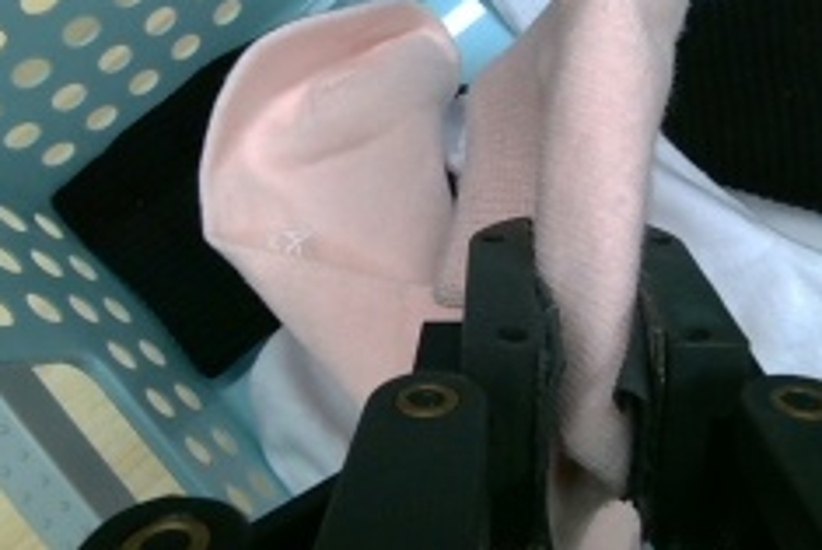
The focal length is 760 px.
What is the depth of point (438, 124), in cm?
18.9
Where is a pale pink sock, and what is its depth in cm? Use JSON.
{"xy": [327, 201], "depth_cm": 18.2}
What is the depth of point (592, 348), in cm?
8.9
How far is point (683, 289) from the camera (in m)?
0.09
